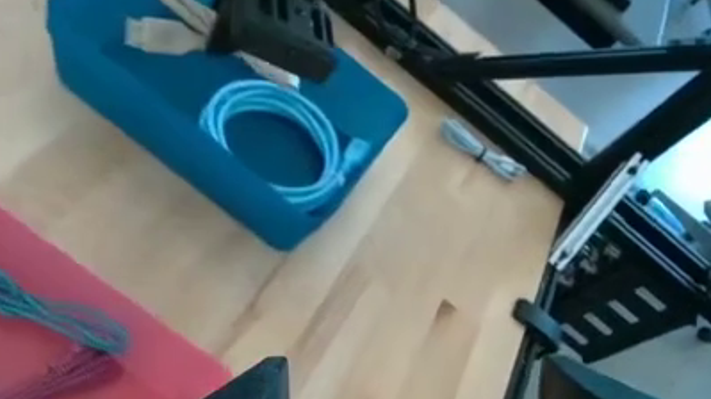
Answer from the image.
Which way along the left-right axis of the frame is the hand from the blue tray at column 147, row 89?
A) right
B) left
A
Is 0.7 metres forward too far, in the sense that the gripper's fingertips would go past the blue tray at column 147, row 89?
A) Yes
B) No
A
